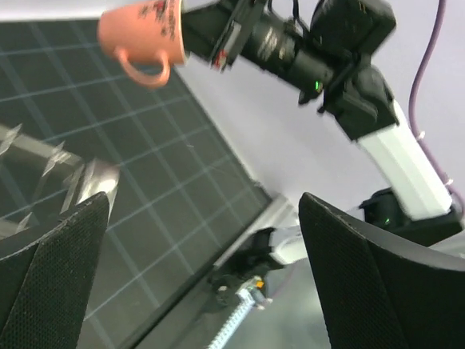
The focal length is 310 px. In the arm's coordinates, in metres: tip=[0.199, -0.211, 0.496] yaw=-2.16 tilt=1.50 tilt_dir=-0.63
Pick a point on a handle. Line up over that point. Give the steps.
Handle: at (156, 81)
Spot straight below the gripper: (26, 322)
Offset right in the image ≈ 0.008 m
Offset up in the image ≈ 0.179 m
Image right, in the arm's axes = (cos(yaw), sin(yaw)) = (cos(-2.16), sin(-2.16)) = (-0.556, -0.831)
Image up, in the arm's axes = (-sin(yaw), cos(yaw)) = (0.831, -0.556)
Move = offset right * image right + offset up * image up = 0.008 * (-0.556, -0.831) + 0.179 * (0.831, -0.556) = (0.144, -0.106) m
Goal = tip + move = (0.199, -0.211) + (0.144, -0.106) = (0.343, -0.317) m
Length of the move = sqrt(0.144^2 + (-0.106)^2) = 0.179 m
Already lined up (within 0.02 m)? 0.179 >= 0.02, so no
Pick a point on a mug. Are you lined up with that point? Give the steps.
Mug: at (139, 33)
Spot straight below the gripper: (26, 322)
Offset right in the image ≈ -0.025 m, after correcting for the viewing angle (in raw pixels, the point is right of the landing spot)
Offset up in the image ≈ 0.210 m
Image right, in the arm's axes = (cos(yaw), sin(yaw)) = (cos(-2.16), sin(-2.16)) = (-0.556, -0.831)
Image up, in the arm's axes = (-sin(yaw), cos(yaw)) = (0.831, -0.556)
Move = offset right * image right + offset up * image up = -0.025 * (-0.556, -0.831) + 0.210 * (0.831, -0.556) = (0.188, -0.096) m
Goal = tip + move = (0.199, -0.211) + (0.188, -0.096) = (0.387, -0.307) m
Length of the move = sqrt(0.188^2 + (-0.096)^2) = 0.211 m
Lined up (within 0.02 m)? 0.211 >= 0.02, so no
